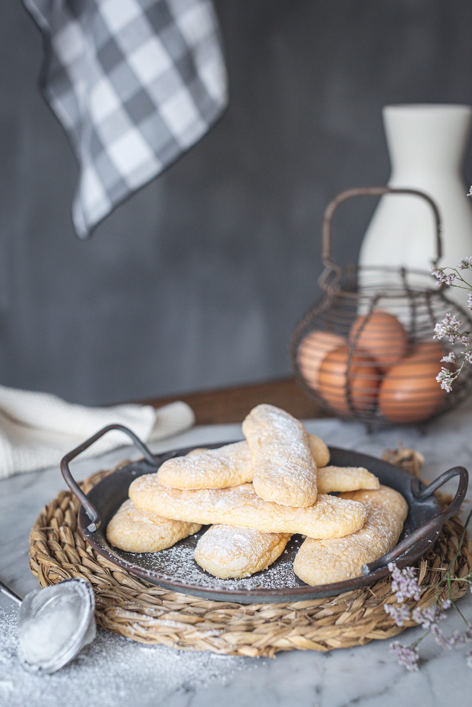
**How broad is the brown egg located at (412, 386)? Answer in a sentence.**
Edge to edge, the brown egg located at (412, 386) spans 4.0 cm.

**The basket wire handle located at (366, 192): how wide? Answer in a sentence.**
Measured across, the basket wire handle located at (366, 192) comes to 7.5 cm.

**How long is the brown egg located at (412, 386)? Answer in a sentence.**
The overall length of the brown egg located at (412, 386) works out to 5.7 cm.

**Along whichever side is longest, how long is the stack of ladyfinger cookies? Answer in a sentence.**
End to end, the stack of ladyfinger cookies spans about 13.1 cm.

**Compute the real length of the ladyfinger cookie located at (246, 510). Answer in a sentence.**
Judging from the image, the ladyfinger cookie located at (246, 510) is about 10.9 cm long.

